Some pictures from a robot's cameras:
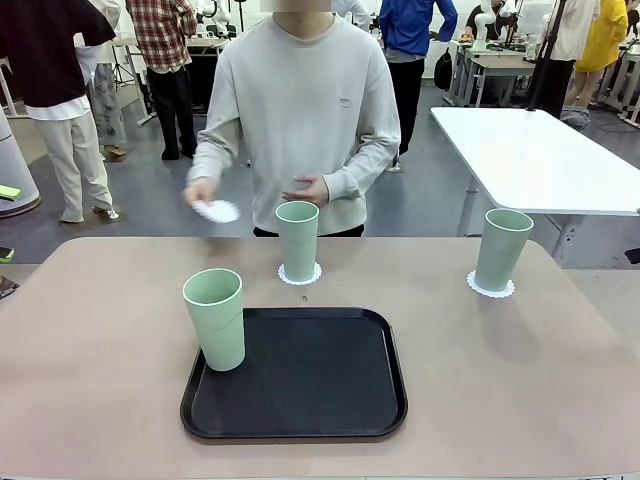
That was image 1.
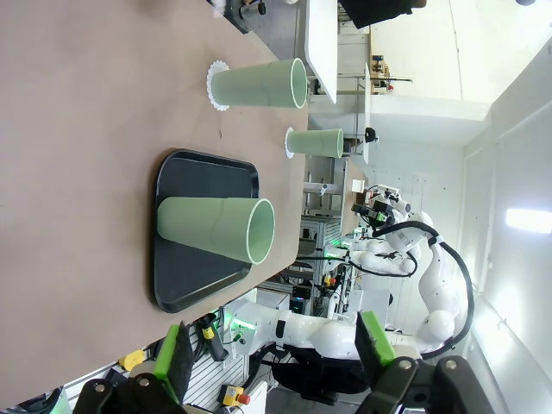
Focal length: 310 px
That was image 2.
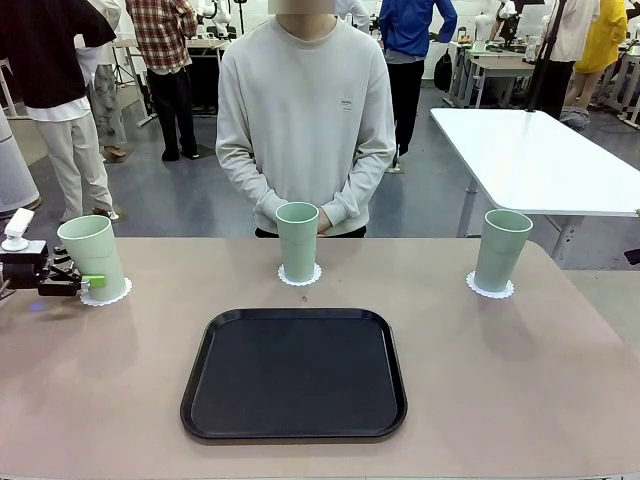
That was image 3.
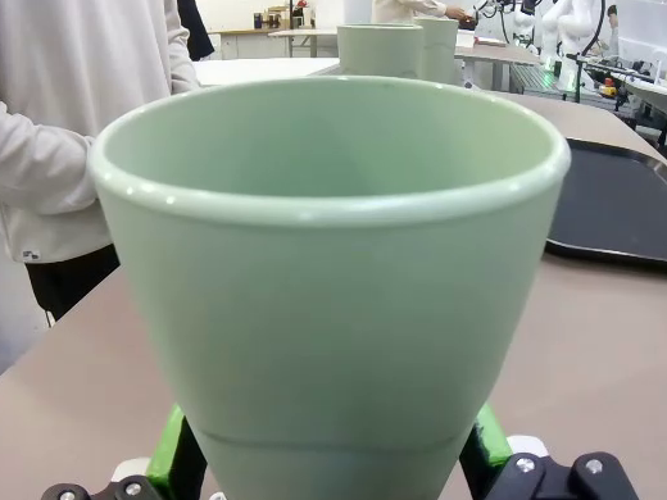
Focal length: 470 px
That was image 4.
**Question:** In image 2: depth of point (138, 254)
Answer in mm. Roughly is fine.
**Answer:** 411

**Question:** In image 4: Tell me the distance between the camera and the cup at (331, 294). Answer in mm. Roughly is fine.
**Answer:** 59

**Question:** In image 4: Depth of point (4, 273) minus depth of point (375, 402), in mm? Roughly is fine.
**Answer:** 1785

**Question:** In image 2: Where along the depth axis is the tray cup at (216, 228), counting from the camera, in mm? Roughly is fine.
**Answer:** 384

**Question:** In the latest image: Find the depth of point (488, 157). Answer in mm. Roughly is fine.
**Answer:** 97

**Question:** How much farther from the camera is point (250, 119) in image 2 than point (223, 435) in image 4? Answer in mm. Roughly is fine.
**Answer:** 611

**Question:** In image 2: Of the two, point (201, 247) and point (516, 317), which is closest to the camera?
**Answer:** point (201, 247)

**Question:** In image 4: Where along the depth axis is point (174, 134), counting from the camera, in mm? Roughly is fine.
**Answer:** 100

